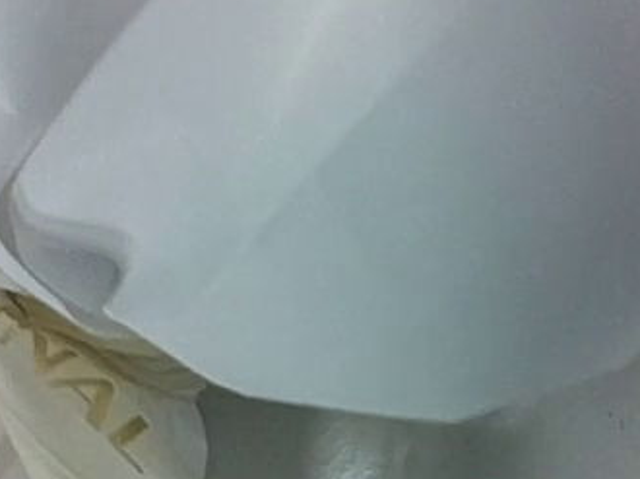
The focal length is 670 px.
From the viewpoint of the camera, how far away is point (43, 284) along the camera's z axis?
8.5cm

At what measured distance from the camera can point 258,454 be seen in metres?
0.138

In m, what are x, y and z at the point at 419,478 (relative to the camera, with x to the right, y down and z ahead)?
(0.019, 0.047, 0.126)

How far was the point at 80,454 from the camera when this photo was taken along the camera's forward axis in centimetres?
7.9

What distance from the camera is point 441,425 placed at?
0.126 m

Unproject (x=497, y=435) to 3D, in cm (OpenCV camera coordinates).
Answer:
(3.4, 3.8, 12.2)

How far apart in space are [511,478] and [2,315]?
95 mm

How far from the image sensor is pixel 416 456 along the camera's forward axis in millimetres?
127

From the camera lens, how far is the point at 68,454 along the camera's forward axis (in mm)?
79

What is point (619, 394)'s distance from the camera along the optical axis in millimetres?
114

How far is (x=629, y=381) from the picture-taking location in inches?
4.49

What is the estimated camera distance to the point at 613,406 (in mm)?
115

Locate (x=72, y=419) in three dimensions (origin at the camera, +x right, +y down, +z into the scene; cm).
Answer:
(-3.3, 2.2, 8.1)
